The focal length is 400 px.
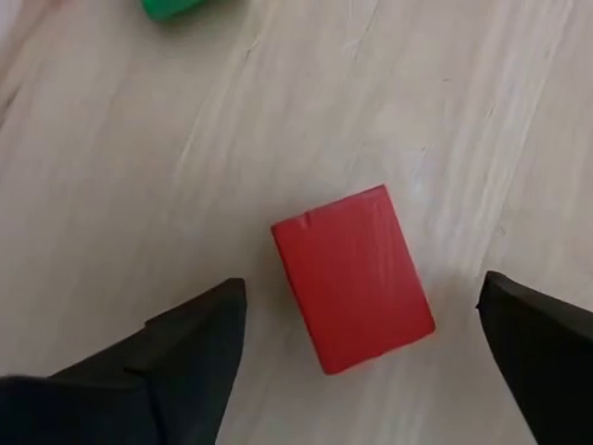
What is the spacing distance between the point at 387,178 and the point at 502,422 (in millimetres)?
79

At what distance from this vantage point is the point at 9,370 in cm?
10.9

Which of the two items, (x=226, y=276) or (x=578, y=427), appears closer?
(x=578, y=427)

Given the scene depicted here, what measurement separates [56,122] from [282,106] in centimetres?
6.1

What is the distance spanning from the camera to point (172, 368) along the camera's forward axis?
66mm

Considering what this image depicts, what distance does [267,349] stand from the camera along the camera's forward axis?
4.38 inches

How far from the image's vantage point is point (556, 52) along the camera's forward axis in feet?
0.397

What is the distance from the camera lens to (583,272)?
116 millimetres

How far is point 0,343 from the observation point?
109 millimetres

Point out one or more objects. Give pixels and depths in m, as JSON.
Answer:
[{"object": "red block", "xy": [352, 277], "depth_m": 0.093}]

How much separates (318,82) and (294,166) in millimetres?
26

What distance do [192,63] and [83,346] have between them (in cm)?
8.2

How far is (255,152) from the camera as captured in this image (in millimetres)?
115

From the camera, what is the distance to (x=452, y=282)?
0.375 feet

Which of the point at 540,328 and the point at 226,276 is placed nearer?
the point at 540,328

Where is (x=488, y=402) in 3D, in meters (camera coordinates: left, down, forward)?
(-0.056, 0.052, 0.112)

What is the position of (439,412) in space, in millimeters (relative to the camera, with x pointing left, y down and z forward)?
(-41, 54, 111)
